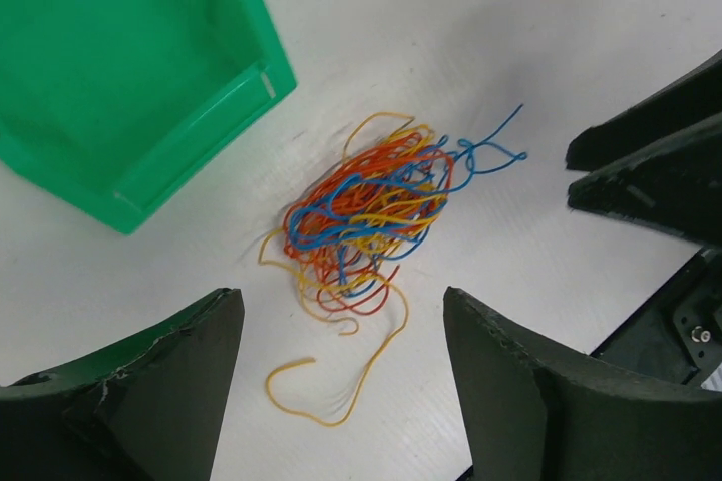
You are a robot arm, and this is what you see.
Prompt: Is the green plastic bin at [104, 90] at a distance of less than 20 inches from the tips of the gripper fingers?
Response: Yes

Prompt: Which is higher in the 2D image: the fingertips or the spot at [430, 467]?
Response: The fingertips

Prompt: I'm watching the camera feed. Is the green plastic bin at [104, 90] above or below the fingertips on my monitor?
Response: Above

